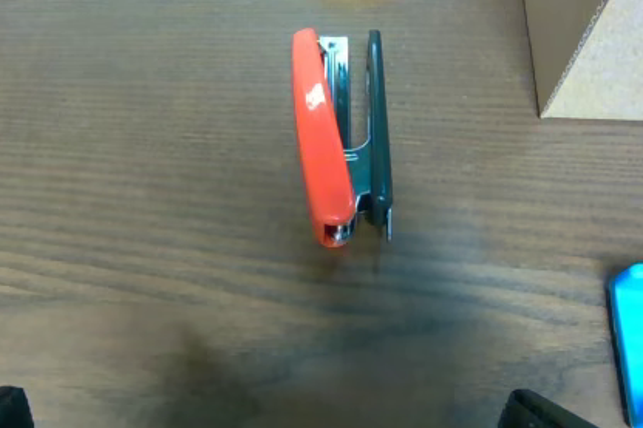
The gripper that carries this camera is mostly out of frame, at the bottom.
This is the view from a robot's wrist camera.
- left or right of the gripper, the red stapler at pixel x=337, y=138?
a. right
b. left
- a
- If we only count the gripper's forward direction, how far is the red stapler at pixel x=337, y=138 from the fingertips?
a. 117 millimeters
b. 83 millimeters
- a
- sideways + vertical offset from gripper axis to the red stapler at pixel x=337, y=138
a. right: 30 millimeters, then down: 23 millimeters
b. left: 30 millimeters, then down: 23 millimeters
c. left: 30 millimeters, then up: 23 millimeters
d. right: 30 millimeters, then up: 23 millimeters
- d
